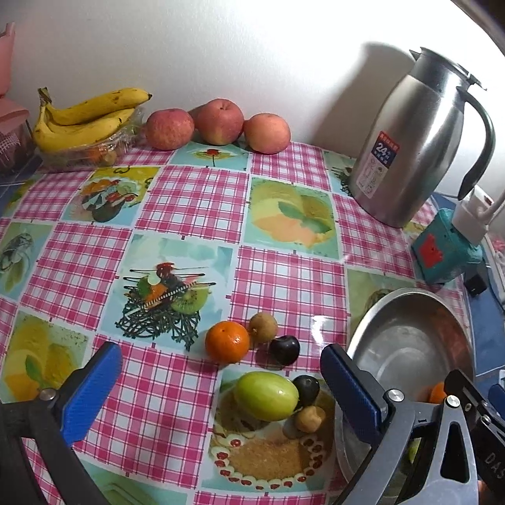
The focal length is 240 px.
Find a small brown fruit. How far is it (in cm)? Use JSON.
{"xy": [262, 327], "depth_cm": 19.5}
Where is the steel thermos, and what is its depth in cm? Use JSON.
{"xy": [405, 155], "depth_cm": 20.0}
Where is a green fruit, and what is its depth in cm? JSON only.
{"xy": [265, 396], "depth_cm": 15.8}
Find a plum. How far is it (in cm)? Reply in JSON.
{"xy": [284, 349], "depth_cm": 18.9}
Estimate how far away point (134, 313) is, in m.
0.22
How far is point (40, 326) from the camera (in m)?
0.21
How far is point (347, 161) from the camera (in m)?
0.36
